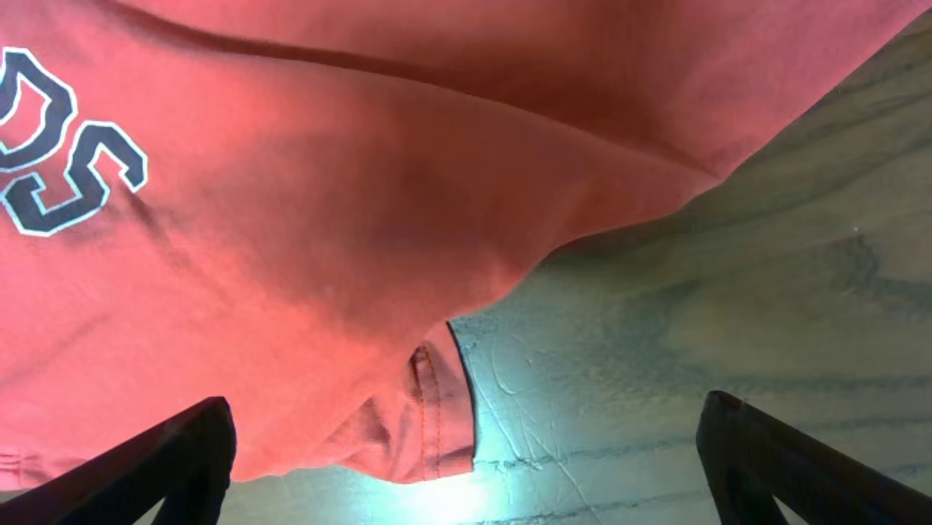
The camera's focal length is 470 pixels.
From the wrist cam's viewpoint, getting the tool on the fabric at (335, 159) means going up.
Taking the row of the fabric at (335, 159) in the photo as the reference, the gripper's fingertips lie below it.
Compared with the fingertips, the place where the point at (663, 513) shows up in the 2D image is lower.
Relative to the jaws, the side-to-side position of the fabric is 5 centimeters left.
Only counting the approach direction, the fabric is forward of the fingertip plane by 10 centimeters.
